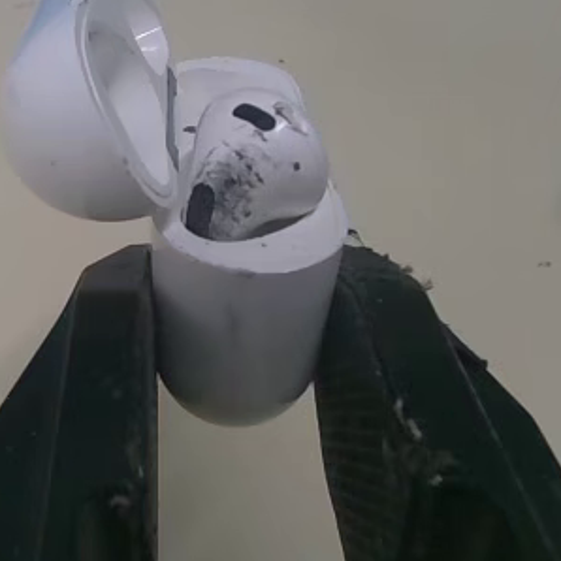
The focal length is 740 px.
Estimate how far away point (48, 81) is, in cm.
6.7
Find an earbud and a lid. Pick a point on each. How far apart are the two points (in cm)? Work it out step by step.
Earbud: pixel (260, 168), depth: about 7.1 cm
Lid: pixel (89, 83), depth: about 6.6 cm
Offset in the image plane: about 1.7 cm
Depth offset = 7.1 - 6.6 = 0.5 cm
Distance = sqrt(offset in the image plane^2 + depth offset^2) = sqrt(1.7^2 + 0.5^2) = 1.8 cm
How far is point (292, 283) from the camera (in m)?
0.071
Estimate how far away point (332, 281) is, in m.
0.075
